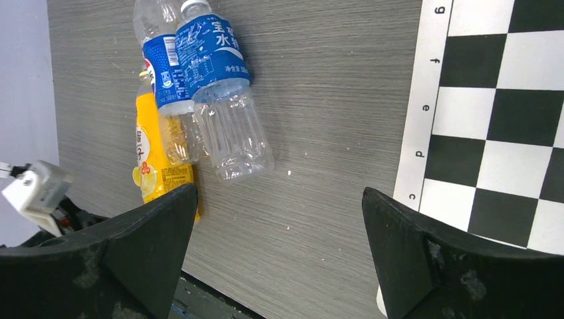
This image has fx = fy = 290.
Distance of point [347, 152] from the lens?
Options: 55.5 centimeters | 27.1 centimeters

27.1 centimeters

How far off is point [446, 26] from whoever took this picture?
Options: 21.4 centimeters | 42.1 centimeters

21.4 centimeters

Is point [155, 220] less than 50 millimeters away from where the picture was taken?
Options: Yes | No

No

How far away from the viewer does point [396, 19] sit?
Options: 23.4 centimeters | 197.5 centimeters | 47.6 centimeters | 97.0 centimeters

23.4 centimeters

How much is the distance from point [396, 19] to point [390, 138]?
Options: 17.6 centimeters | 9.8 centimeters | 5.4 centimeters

9.8 centimeters

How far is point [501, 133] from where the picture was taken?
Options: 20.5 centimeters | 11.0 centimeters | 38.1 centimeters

20.5 centimeters

